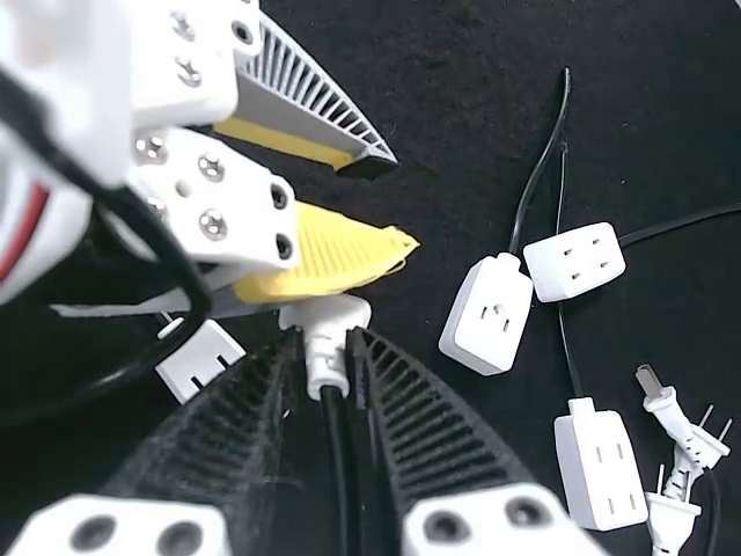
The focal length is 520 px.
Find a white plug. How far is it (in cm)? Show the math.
Position in the image: (482, 333)
Edge pixels: (470, 367), (513, 256)
Size in pixels = sqrt((513 - 470)^2 + (367 - 256)^2) = 119 px
Actual size: about 5.6 cm
Depth = focal length * actual size / size in pixels = 520 * 5.6 / 119 = 24.5 cm
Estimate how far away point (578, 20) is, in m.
0.31
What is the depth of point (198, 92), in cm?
8.8
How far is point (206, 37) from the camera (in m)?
0.09
